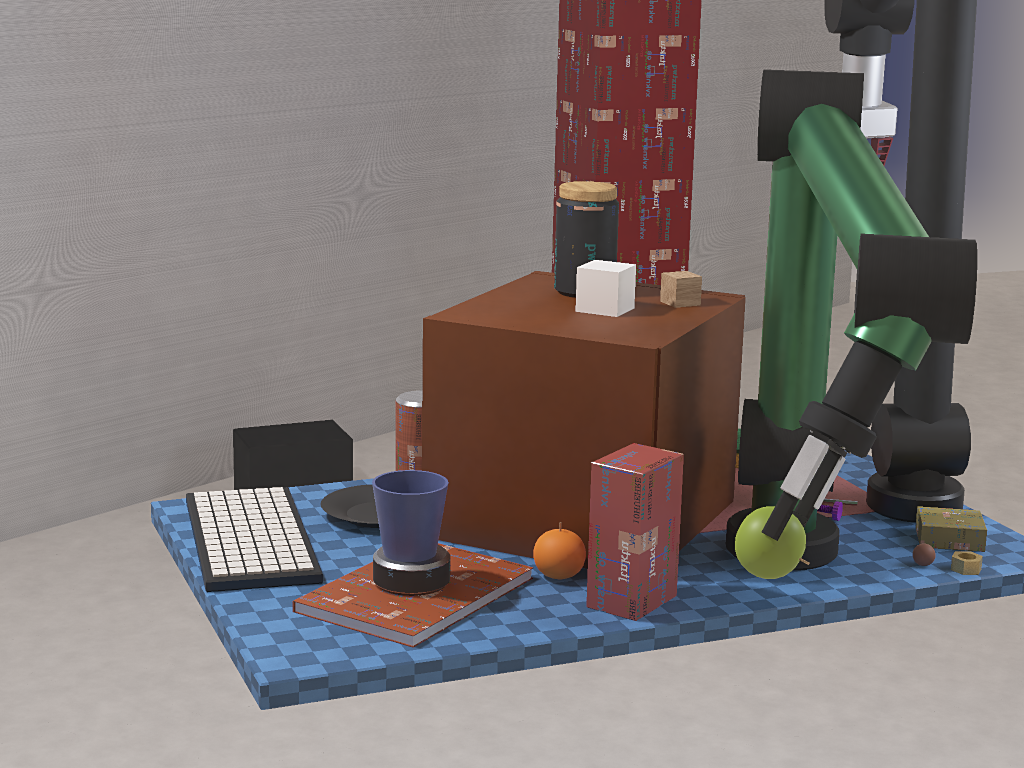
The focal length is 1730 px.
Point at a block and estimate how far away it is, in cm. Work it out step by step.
Position in the image: (605, 288)
Edges: (576, 287), (634, 289)
Size in pixels = √((634 - 576)² + (289 - 287)²) = 58 px
Physical size ≈ 7.0 cm
Distance from the camera = focal length × physical size / size in pixels = 1730 × 7.0 / 58 = 208.8 cm
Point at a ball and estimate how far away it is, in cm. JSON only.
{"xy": [924, 554], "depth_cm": 201.5}
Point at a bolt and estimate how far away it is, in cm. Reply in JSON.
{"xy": [833, 510], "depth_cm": 216.0}
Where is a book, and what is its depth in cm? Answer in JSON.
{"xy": [413, 613], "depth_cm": 182.7}
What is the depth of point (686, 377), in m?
1.99
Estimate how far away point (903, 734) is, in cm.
346.1
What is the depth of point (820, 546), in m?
2.00
